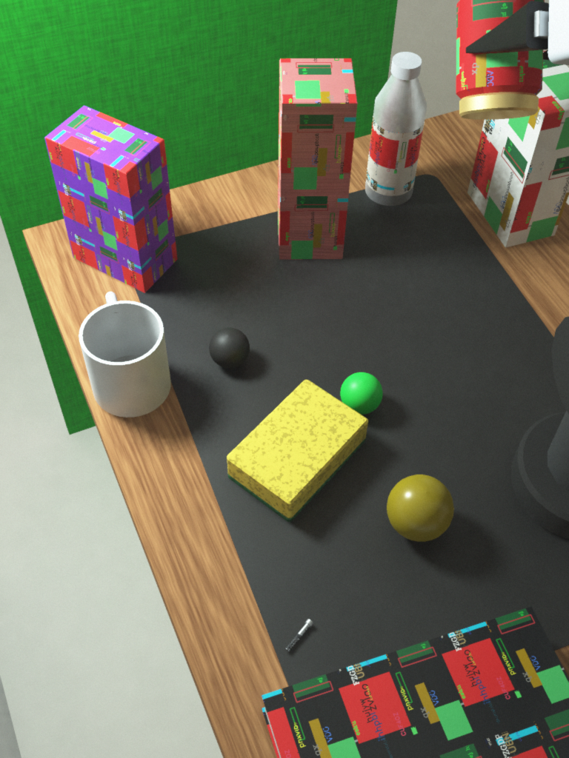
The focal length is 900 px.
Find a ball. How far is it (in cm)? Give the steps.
Location: (420, 508)
Endpoints: (387, 507), (453, 507)
Span in pixels = 453 − 387 = 66 px
True span ≈ 5.5 cm
Distance = focal length × true span / span in pixels = 900 × 5.5 / 66 = 75.0 cm
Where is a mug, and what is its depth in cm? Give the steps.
Location: (124, 343)
Endpoints: (115, 295), (133, 417)
Span in pixels = √((133 − 115)² + (417 − 295)²) = 123 px
True span ≈ 11.6 cm
Distance = focal length × true span / span in pixels = 900 × 11.6 / 123 = 84.9 cm
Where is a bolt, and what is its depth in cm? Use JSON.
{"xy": [299, 634], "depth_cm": 72.8}
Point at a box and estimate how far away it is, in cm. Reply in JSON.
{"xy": [526, 166], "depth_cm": 91.9}
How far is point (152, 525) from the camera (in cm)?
79.1
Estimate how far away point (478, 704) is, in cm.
67.0
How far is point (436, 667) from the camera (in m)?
0.687
